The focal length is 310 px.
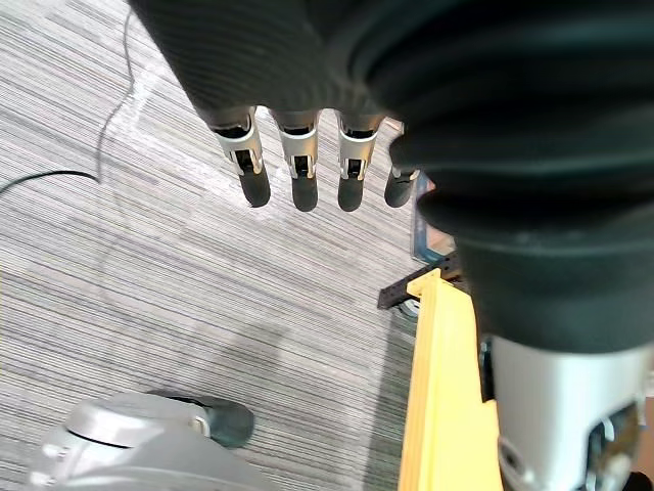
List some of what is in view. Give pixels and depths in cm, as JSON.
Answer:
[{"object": "floor", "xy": [153, 265], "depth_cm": 55.9}]

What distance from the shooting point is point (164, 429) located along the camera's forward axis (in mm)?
221

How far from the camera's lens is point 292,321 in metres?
0.629

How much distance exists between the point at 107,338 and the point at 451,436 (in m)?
0.551

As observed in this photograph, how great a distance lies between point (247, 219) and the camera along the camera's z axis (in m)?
0.674

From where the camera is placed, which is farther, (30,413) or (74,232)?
(74,232)

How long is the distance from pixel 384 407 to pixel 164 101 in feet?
2.710

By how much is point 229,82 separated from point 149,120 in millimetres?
743

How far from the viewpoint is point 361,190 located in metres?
0.167

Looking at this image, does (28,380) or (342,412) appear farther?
(342,412)

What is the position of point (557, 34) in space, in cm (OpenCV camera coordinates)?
(2.9, -2.8, 3.9)

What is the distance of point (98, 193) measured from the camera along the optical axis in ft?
1.857

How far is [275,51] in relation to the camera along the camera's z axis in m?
0.061

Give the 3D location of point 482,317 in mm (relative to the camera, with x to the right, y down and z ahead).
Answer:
(30, 13, 64)

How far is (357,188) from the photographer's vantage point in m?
0.164

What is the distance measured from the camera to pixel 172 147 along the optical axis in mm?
663

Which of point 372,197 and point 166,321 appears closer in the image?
point 166,321

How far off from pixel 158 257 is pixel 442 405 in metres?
0.548
